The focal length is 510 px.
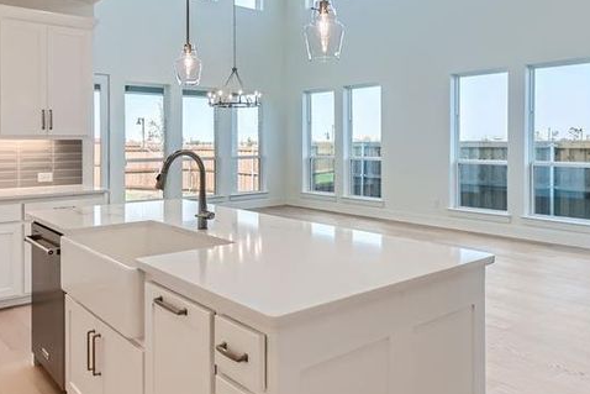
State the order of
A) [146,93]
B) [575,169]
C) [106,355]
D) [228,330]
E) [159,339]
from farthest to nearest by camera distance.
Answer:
1. [146,93]
2. [575,169]
3. [106,355]
4. [159,339]
5. [228,330]

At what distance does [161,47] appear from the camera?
7741mm

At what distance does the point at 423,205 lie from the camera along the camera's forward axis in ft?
26.2

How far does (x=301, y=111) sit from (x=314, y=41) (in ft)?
23.4

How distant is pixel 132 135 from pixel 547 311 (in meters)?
5.88

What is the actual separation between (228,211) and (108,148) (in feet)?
16.1

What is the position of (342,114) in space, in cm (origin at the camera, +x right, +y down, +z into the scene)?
(82, -149, 903)

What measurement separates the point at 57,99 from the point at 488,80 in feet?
18.7

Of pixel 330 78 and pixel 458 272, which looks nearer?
pixel 458 272

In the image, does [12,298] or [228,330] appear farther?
[12,298]

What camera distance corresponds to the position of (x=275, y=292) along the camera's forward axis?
1.43 metres

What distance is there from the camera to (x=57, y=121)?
14.4 feet

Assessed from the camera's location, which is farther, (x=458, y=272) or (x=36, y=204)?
(x=36, y=204)

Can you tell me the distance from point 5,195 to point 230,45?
565 centimetres

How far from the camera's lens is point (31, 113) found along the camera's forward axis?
422 cm

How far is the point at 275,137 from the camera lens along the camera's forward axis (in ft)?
32.1

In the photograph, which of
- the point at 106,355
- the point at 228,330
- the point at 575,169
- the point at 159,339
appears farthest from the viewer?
the point at 575,169

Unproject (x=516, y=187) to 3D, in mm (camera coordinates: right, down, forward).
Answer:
(2886, -161, 6983)

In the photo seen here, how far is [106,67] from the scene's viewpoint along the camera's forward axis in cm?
715

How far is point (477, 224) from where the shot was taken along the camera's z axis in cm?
740

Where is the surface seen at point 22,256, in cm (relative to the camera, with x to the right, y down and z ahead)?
(-217, 47, 394)

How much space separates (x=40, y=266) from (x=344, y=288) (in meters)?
2.03

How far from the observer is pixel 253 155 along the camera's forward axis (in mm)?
9464
